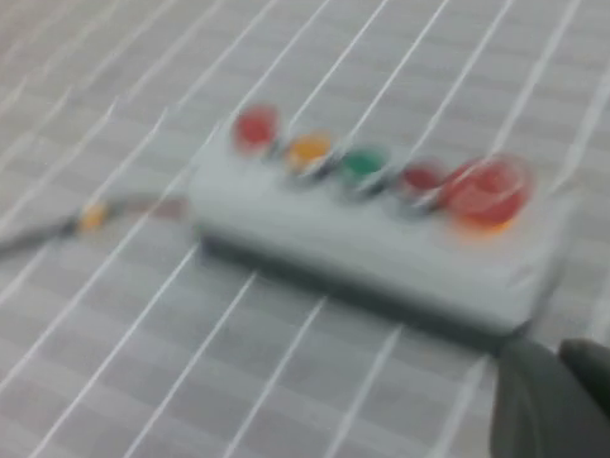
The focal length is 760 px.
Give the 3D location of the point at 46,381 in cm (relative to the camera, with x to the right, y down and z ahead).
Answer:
(-15.0, 8.8, 43.4)

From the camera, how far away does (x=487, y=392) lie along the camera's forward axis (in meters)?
0.40

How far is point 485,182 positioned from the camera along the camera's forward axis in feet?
1.25

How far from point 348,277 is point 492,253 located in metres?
0.08

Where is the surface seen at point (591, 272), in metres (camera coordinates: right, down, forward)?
(0.162, 0.025, 0.447)

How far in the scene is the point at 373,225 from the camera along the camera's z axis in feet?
1.30

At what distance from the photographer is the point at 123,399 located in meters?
0.42

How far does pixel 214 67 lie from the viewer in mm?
638

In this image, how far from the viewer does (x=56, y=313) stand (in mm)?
470

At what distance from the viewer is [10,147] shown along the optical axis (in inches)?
23.48

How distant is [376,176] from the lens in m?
0.40

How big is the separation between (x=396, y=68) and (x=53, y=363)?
342 millimetres

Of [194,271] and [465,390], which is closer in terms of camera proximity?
[465,390]

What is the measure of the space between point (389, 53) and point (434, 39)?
39mm

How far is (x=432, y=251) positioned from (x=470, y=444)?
9.7 centimetres

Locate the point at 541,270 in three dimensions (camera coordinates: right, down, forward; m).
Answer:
(0.113, 0.020, 0.376)

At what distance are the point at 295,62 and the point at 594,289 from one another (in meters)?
0.30

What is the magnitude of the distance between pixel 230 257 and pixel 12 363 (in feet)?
0.48

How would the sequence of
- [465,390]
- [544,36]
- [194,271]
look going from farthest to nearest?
[544,36] > [194,271] > [465,390]

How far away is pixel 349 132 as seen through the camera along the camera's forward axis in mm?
560

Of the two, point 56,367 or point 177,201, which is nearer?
point 56,367

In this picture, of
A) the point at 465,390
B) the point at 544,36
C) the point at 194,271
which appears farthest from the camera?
the point at 544,36
